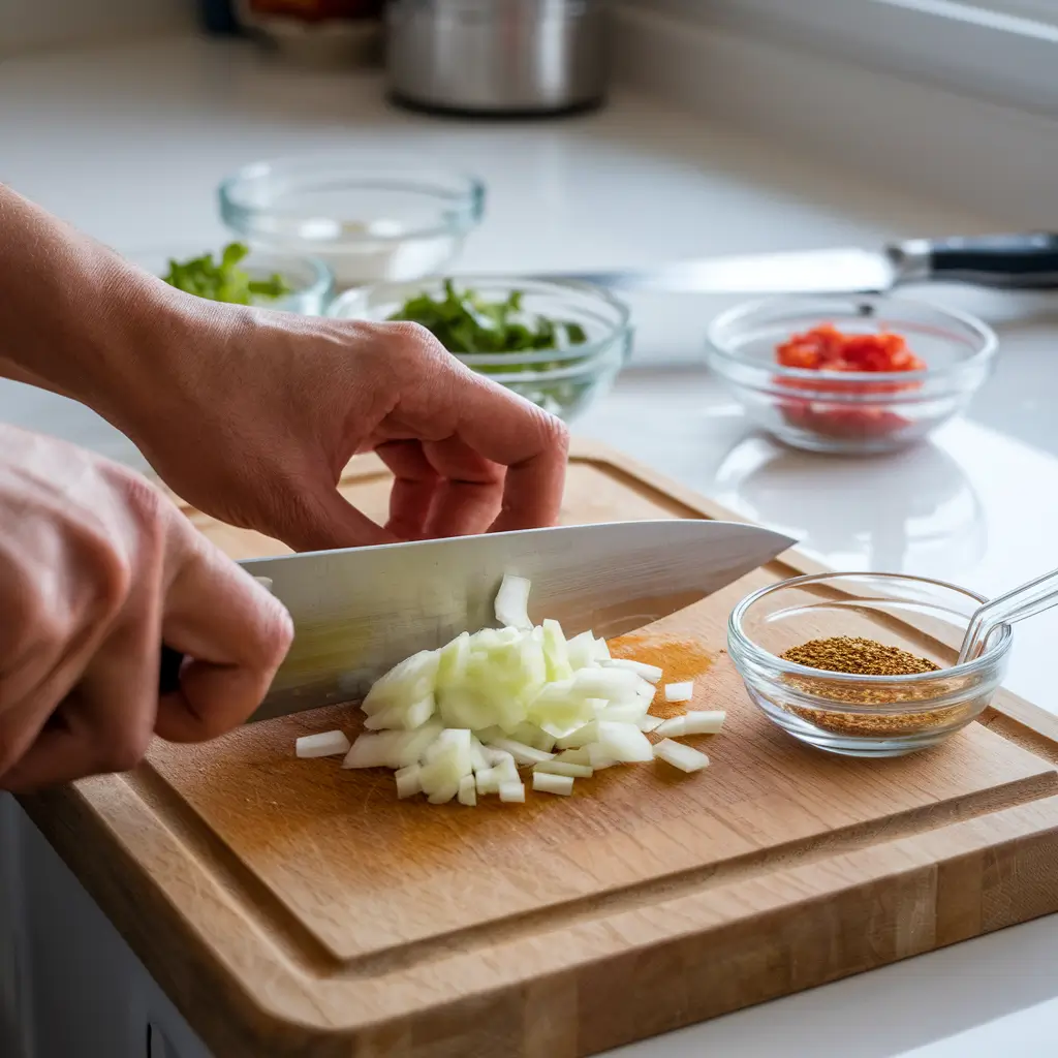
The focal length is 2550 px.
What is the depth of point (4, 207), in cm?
85.5
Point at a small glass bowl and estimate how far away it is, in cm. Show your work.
Location: (527, 368)
Endpoints: (341, 294), (626, 360)
Size in pixels = sqrt((626 - 341)^2 + (360 - 294)^2) = 293 px
Real size ≈ 12.1 cm
Depth = focal length * real size / size in pixels = 2550 * 12.1 / 293 = 105.3 cm
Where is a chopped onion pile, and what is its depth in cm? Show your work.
Location: (514, 712)
Endpoints: (298, 741), (719, 712)
Size in pixels = sqrt((719 - 298)^2 + (741 - 712)^2) = 422 px
Real size ≈ 13.1 cm
Depth = focal length * real size / size in pixels = 2550 * 13.1 / 422 = 79.2 cm
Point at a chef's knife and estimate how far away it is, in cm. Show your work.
Location: (464, 587)
Endpoints: (163, 659), (794, 540)
Size in pixels = sqrt((794 - 163)^2 + (659 - 540)^2) = 642 px
Real size ≈ 20.7 cm
Depth = focal length * real size / size in pixels = 2550 * 20.7 / 642 = 82.2 cm
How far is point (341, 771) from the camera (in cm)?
78.2
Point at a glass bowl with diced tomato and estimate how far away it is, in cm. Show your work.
Location: (850, 367)
Endpoints: (709, 365), (990, 369)
Size in pixels = sqrt((990 - 709)^2 + (369 - 365)^2) = 281 px
Real size ≈ 11.5 cm
Depth = focal length * real size / size in pixels = 2550 * 11.5 / 281 = 104.4 cm
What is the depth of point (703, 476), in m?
1.022
